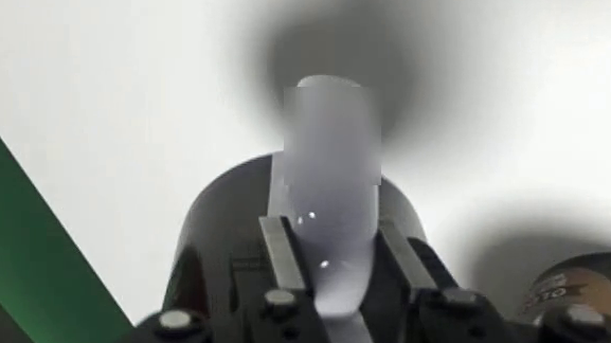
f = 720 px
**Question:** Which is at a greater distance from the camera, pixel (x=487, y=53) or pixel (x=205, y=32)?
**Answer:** pixel (x=205, y=32)

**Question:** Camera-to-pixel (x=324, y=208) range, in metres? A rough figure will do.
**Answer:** 0.16 metres

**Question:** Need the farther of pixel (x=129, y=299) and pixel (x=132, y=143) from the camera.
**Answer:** pixel (x=129, y=299)

